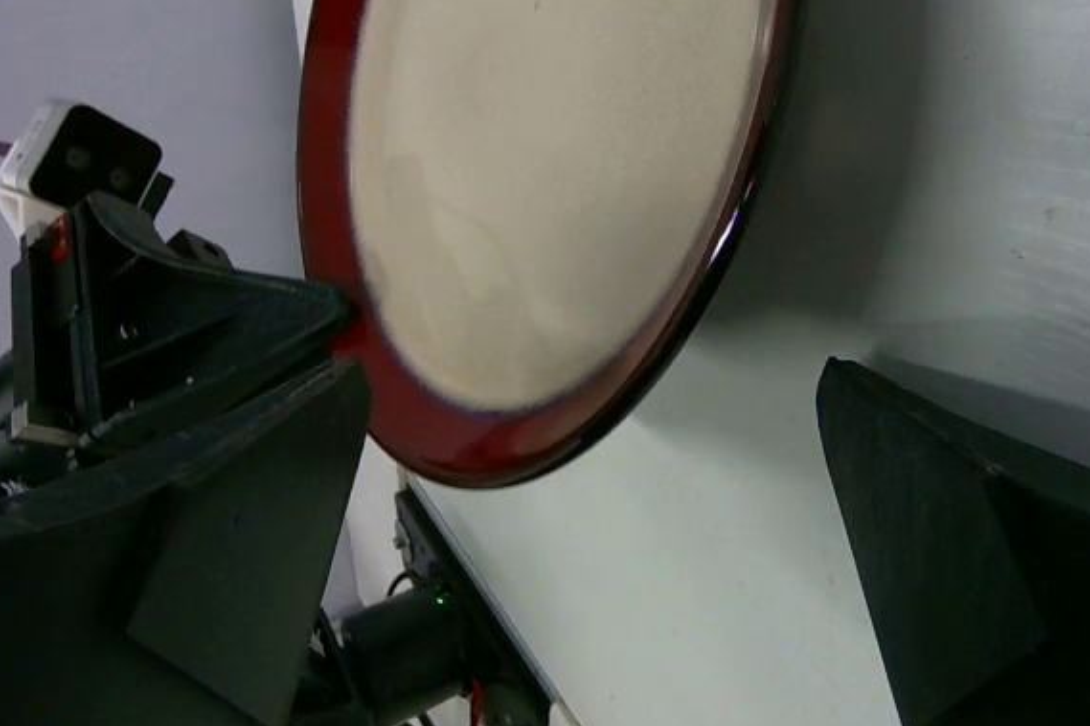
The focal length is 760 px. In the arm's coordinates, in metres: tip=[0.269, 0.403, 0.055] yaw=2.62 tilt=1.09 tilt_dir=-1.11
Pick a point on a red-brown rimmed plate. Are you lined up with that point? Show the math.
Red-brown rimmed plate: at (453, 445)
Going straight down, the gripper lands at: (765, 324)
Gap right in the picture ≈ -0.038 m
Gap up in the picture ≈ -0.031 m
Picture right, in the arm's axes = (cos(yaw), sin(yaw)) = (cos(2.62), sin(2.62)) = (-0.867, 0.498)
Picture up, in the arm's axes = (-sin(yaw), cos(yaw)) = (-0.498, -0.867)
Move = gap right * picture right + gap up * picture up = -0.038 * (-0.867, 0.498) + (-0.031) * (-0.498, -0.867) = (0.048, 0.008) m
New position = tip + move = (0.269, 0.403) + (0.048, 0.008) = (0.317, 0.411) m
Distance to move = sqrt(0.048^2 + 0.008^2) = 0.049 m
Lined up (within 0.02 m)? 0.049 >= 0.02, so no
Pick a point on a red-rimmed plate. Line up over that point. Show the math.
Red-rimmed plate: at (554, 14)
Going straight down, the gripper lands at: (765, 324)
Gap right in the picture ≈ -0.059 m
Gap up in the picture ≈ 0.067 m
Picture right, in the arm's axes = (cos(yaw), sin(yaw)) = (cos(2.62), sin(2.62)) = (-0.867, 0.498)
Picture up, in the arm's axes = (-sin(yaw), cos(yaw)) = (-0.498, -0.867)
Move = gap right * picture right + gap up * picture up = -0.059 * (-0.867, 0.498) + 0.067 * (-0.498, -0.867) = (0.018, -0.087) m
New position = tip + move = (0.269, 0.403) + (0.018, -0.087) = (0.287, 0.316) m
Distance to move = sqrt(0.018^2 + (-0.087)^2) = 0.089 m
Lined up to begin with (within 0.02 m)? 0.089 >= 0.02, so no
